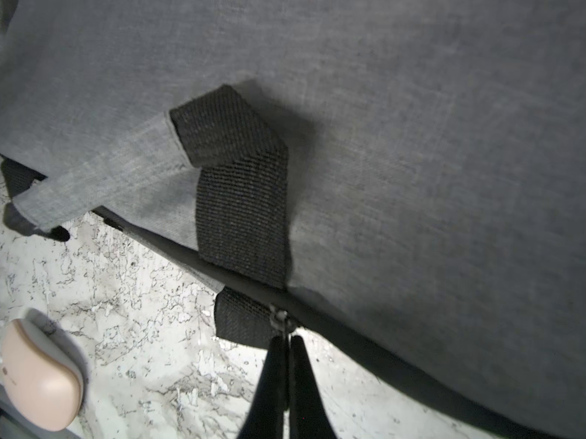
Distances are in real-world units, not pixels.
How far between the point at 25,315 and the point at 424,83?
0.38 metres

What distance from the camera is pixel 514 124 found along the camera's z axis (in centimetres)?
7.2

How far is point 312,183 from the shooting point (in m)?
0.09

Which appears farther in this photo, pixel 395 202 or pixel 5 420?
pixel 5 420

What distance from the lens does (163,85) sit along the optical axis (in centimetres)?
10.6

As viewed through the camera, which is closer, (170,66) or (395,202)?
(395,202)

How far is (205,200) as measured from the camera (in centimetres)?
9.3

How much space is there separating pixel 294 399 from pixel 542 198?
87 millimetres

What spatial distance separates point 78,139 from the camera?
120 mm

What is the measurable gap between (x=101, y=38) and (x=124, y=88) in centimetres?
3.7

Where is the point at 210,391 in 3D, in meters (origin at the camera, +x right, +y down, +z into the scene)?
(-0.056, 0.109, 0.168)

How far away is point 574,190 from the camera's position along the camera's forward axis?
0.07m

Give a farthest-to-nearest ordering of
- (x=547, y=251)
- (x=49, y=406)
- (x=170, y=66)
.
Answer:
(x=49, y=406) > (x=170, y=66) > (x=547, y=251)

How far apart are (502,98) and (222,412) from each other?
208 mm

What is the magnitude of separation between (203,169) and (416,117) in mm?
74

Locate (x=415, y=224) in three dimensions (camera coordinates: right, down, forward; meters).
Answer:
(0.039, 0.001, 0.079)

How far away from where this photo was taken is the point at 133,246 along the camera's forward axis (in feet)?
0.64

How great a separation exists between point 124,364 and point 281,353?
18.7cm

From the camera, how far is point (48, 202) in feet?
0.37

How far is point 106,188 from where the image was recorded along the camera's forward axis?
104 mm

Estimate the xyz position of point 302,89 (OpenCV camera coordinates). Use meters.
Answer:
(0.003, -0.042, 0.086)

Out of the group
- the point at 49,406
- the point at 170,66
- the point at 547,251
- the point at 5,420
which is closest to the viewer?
the point at 547,251

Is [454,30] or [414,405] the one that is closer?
[454,30]
